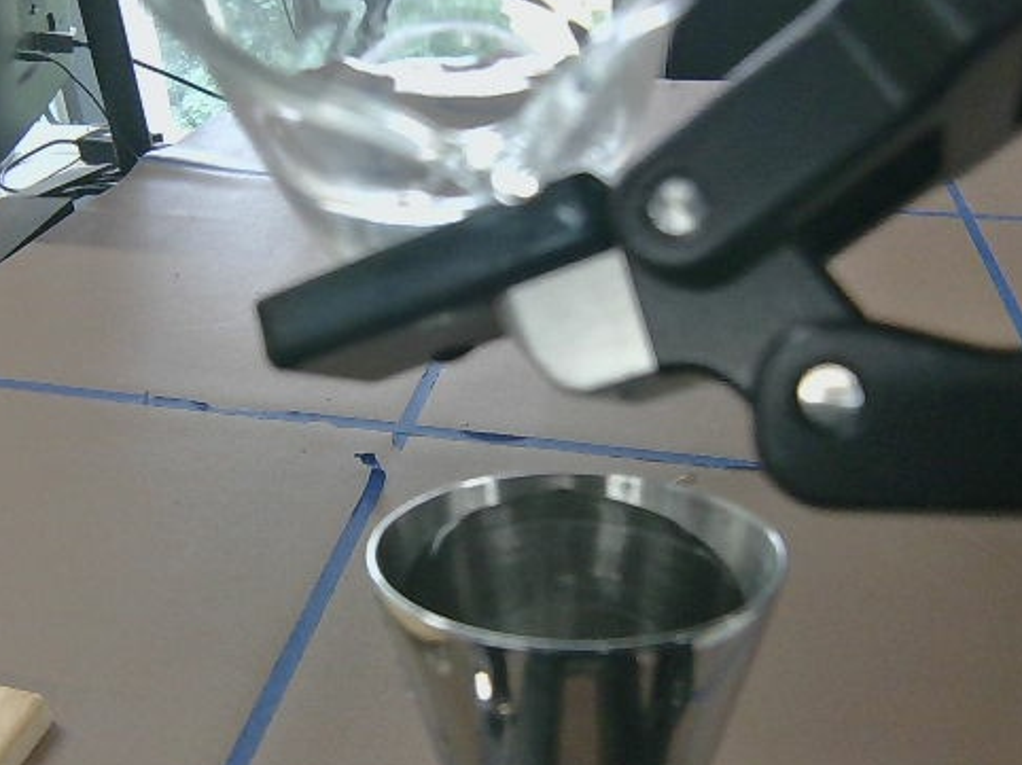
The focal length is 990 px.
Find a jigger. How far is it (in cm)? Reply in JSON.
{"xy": [577, 617], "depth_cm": 20.1}
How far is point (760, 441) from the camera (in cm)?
11.1
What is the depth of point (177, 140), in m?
1.118
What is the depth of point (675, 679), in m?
0.163
